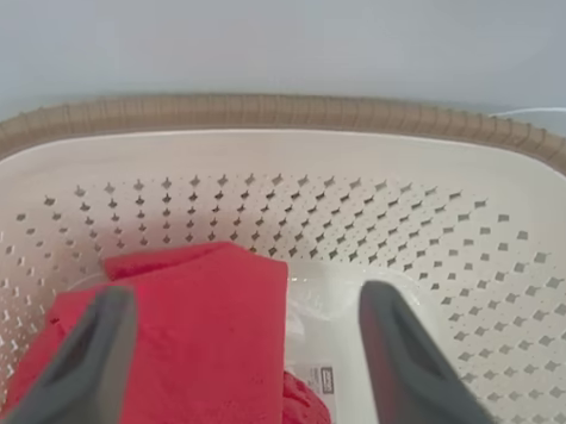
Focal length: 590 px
**Question:** Judging from the image, how far is the spot at pixel (515,298) from the basket at pixel (259,113) in centimetres? Format: JSON
**Answer:** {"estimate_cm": 14.1}

**Question:** Say the depth of the basket at pixel (259,113). Give it in centimetres. Format: JSON
**Answer:** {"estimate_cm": 21.2}

**Question:** Checking: how far is the spot at pixel (125,181) from my camera right now in centimetres? Format: JSON
**Answer:** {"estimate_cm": 23.3}

**Question:** nearer the camera? the spot at pixel (534,260) or the spot at pixel (342,412)
Format: JSON
**Answer:** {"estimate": "spot at pixel (534,260)"}

**Question:** please estimate depth for the spot at pixel (367,203)
Give it in centimetres. Format: JSON
**Answer:** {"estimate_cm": 26.8}

**Question:** Please estimate how far the spot at pixel (367,203) lies from the spot at pixel (166,170). Give it in centimetres. Format: JSON
**Answer:** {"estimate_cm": 9.4}

